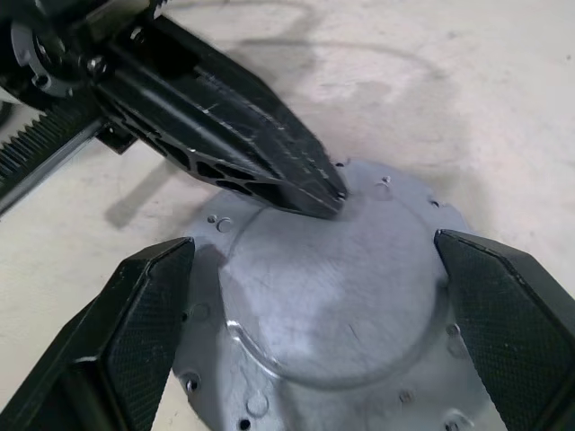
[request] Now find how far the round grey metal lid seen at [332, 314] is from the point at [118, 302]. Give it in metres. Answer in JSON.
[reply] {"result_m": 0.051}
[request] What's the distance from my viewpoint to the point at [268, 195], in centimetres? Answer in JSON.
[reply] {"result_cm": 10.2}
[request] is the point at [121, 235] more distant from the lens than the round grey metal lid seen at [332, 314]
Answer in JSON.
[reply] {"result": true}
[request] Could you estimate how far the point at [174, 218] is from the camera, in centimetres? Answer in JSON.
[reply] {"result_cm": 13.9}
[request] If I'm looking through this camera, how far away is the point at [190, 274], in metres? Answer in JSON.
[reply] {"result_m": 0.098}
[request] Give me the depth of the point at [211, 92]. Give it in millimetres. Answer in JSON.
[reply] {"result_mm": 93}
